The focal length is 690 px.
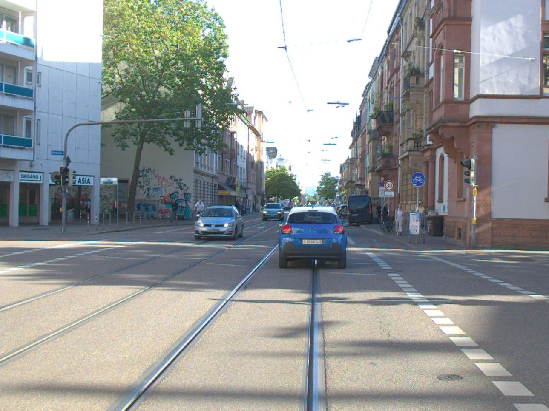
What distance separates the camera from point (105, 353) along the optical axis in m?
7.11

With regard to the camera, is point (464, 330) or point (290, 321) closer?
point (464, 330)

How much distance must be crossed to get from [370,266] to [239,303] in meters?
7.17

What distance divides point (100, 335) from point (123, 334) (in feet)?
0.81

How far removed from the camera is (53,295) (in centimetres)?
1174

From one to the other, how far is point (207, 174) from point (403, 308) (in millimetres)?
60670

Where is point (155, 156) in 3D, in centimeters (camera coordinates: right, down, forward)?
(-1069, -422, 6304)

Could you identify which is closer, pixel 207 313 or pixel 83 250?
pixel 207 313

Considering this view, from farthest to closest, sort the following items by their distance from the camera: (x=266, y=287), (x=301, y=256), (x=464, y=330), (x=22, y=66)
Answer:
1. (x=22, y=66)
2. (x=301, y=256)
3. (x=266, y=287)
4. (x=464, y=330)

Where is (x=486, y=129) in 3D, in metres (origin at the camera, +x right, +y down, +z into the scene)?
(8.18, -2.78, 26.00)

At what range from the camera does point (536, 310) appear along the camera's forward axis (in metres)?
9.86

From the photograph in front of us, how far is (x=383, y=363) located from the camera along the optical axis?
6671mm

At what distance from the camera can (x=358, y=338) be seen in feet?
26.3

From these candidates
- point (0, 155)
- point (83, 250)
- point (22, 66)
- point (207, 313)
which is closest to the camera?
point (207, 313)

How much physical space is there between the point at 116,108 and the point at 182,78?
35.5 feet

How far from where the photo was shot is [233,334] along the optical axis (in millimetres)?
8433

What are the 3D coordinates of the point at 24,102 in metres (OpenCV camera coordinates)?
(-14.19, -5.63, 40.50)

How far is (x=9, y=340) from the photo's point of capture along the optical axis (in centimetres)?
785

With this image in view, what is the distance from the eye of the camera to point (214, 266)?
1712 centimetres

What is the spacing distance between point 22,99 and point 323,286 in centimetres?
3345

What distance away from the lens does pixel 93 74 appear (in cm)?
4749

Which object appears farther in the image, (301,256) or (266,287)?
(301,256)

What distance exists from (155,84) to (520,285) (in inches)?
2101
